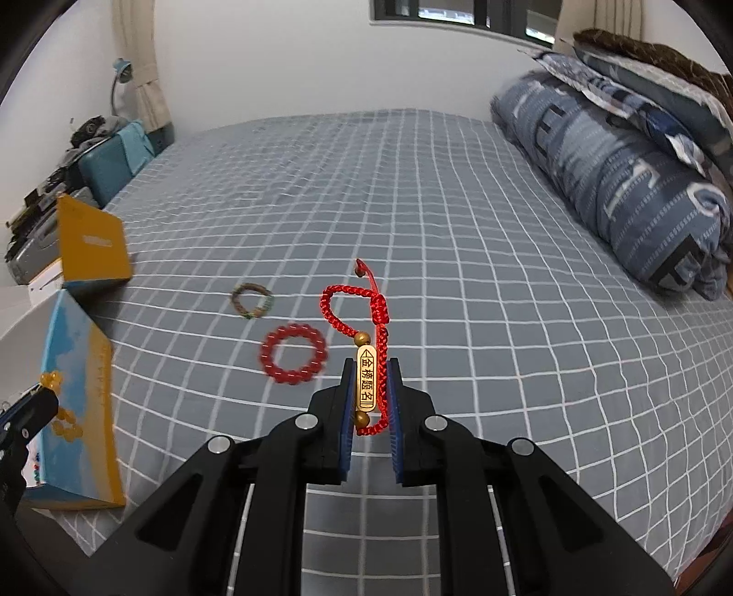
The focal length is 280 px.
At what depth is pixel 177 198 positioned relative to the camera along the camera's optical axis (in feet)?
1.983

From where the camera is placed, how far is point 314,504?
17.7 cm

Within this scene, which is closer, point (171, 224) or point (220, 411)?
point (220, 411)

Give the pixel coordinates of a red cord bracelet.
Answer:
[362, 317]

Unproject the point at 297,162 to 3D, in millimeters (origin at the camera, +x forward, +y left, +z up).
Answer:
(687, 209, 369)

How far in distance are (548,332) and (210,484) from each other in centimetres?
34.1

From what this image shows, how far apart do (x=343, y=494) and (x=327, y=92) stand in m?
1.153

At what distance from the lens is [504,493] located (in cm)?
5.4

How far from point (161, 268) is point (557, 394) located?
59.6cm

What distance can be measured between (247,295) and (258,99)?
3.261ft

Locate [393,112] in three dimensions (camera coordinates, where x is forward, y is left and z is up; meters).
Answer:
(0.863, -0.071, 0.674)

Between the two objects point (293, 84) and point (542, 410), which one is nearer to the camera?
point (542, 410)

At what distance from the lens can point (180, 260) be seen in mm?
402

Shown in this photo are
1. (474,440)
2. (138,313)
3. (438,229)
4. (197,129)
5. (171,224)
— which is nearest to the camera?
(474,440)

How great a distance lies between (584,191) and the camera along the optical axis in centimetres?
43.6

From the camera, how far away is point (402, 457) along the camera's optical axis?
6.6 cm

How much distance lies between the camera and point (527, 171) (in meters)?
0.658

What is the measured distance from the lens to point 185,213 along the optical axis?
535 mm
